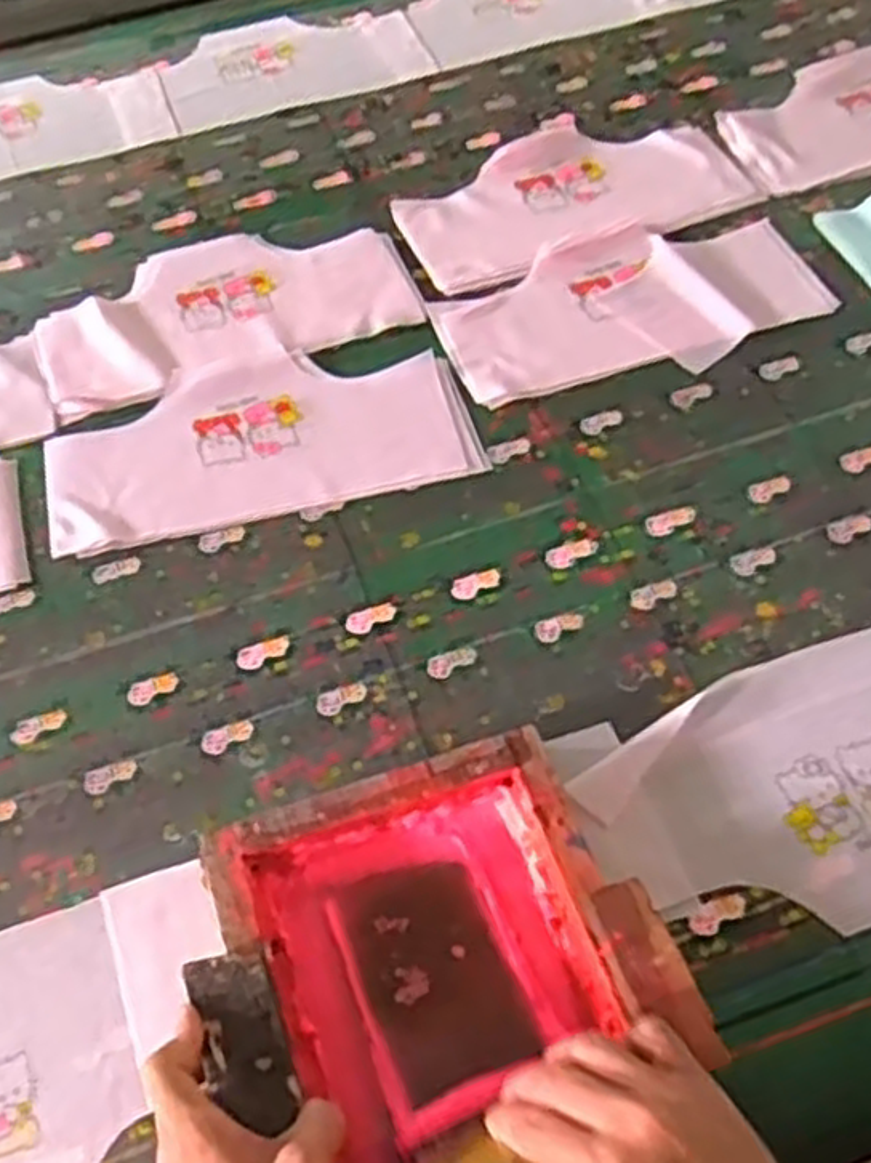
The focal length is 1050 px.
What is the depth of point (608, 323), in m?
0.860
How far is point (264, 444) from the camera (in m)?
0.794
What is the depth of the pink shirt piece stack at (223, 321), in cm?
88.2
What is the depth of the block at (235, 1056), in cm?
51.8
